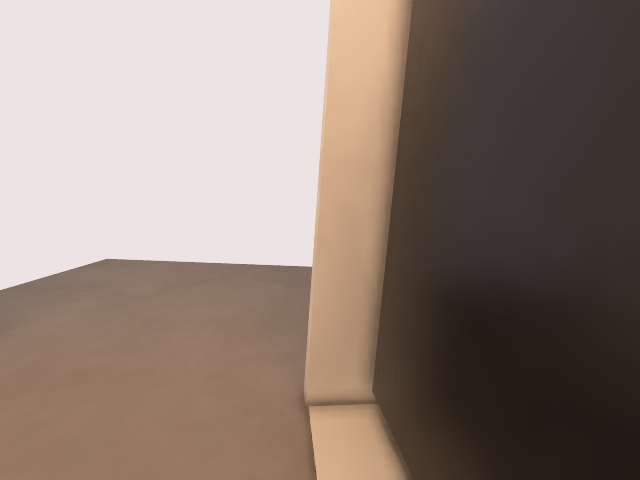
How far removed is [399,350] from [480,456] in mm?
185

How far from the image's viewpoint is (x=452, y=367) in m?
0.303

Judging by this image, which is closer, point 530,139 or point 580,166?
point 580,166

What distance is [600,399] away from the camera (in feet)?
0.537

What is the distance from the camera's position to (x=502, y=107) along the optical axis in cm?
25.1

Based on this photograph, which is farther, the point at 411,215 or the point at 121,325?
the point at 121,325

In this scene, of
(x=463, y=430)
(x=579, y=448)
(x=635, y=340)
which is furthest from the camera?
(x=463, y=430)

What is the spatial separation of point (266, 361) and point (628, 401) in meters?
0.695

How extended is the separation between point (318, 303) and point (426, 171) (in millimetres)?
321

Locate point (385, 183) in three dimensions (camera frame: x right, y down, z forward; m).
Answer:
(0.132, -0.114, 0.515)

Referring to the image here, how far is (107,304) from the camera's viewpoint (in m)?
1.004

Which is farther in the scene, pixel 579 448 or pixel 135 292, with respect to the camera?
pixel 135 292

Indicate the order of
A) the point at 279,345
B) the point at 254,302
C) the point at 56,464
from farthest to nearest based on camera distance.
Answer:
the point at 254,302 → the point at 279,345 → the point at 56,464

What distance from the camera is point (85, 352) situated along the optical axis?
69.4cm

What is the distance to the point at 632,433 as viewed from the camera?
0.486 feet

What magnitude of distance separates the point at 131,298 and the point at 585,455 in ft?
4.387

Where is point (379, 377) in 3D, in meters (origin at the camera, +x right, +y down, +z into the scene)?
(0.120, 0.278, 0.515)

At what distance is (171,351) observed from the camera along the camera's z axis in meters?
0.726

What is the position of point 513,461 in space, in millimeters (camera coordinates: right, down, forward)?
(167, 192, 220)

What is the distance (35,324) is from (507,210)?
127.0cm

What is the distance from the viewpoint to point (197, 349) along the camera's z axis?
0.744 m

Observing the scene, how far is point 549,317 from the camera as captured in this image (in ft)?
0.647

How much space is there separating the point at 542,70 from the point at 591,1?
0.043 metres
